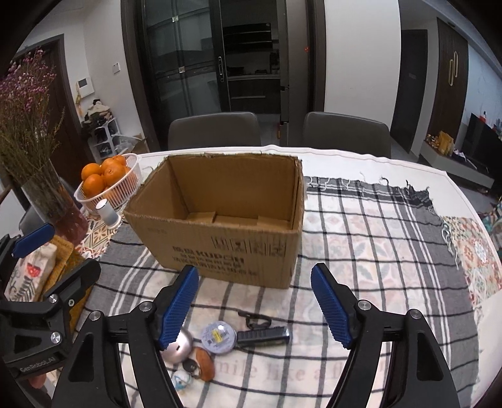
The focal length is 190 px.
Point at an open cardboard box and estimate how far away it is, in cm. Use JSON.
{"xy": [220, 226], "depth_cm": 19.1}
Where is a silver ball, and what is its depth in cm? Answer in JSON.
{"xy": [179, 345], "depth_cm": 20.6}
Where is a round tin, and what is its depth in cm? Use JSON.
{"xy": [218, 337], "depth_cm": 22.3}
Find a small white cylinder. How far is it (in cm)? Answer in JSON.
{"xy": [107, 213], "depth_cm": 38.2}
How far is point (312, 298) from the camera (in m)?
0.273
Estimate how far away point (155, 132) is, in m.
1.567
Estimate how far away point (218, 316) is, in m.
0.264
